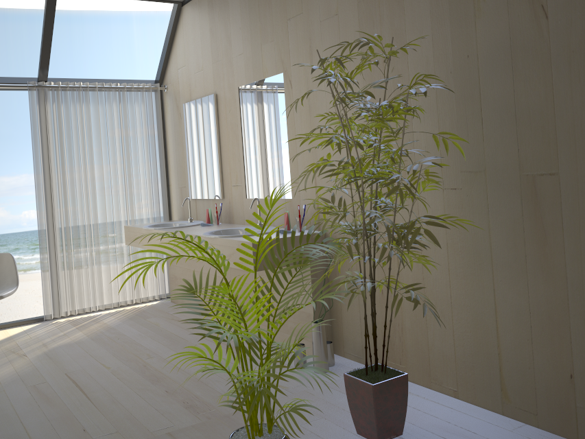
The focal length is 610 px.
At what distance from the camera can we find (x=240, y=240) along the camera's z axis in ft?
12.2

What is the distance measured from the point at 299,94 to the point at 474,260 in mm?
1675

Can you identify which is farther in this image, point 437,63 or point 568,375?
point 437,63

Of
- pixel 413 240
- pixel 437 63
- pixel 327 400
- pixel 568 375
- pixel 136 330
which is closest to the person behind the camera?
pixel 413 240

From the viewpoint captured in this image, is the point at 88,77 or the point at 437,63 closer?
the point at 437,63

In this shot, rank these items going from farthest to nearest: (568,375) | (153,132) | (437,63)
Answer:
(153,132) > (437,63) > (568,375)

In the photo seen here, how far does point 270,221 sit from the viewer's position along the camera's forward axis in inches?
174

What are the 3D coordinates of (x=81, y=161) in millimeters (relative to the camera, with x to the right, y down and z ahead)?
(-1910, -526, 5477)

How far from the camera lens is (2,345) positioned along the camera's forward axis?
4718mm

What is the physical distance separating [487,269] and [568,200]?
0.53 metres

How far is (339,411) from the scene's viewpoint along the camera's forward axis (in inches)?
119

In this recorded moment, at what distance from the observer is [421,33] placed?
298cm

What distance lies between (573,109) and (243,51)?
8.96 ft

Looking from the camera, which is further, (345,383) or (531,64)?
(345,383)

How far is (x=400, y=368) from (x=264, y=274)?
127 centimetres

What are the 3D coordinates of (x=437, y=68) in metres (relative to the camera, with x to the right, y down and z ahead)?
(0.71, -0.73, 2.92)

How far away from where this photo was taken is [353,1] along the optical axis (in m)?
3.38

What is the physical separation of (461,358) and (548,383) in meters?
0.47

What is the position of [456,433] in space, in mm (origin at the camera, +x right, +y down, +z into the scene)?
(704, 916, 2697)

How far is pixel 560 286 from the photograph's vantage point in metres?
2.52

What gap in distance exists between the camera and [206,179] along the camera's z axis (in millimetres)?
5203

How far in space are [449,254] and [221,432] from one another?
136 centimetres

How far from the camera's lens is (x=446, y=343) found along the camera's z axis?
309 centimetres
